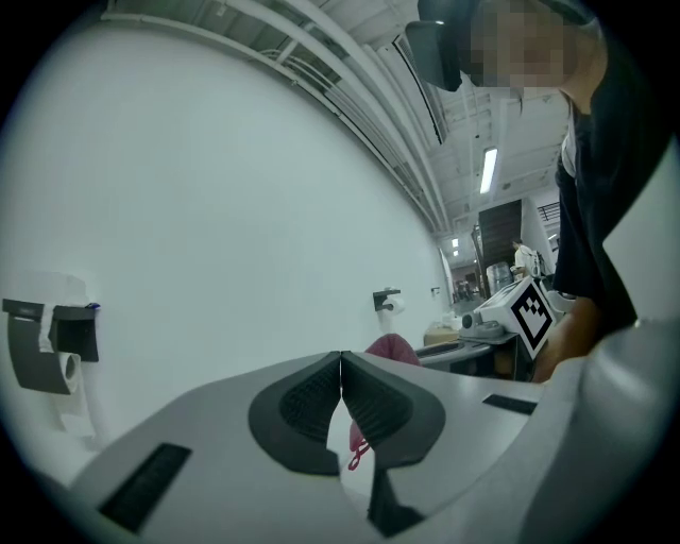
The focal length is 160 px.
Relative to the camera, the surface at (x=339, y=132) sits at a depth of 1064 mm.
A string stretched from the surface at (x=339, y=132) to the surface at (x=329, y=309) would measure 1380 mm.
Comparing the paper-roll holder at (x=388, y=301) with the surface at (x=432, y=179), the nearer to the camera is the paper-roll holder at (x=388, y=301).
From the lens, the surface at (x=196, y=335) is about 256 mm away.
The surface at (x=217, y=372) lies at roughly 265 mm from the camera.
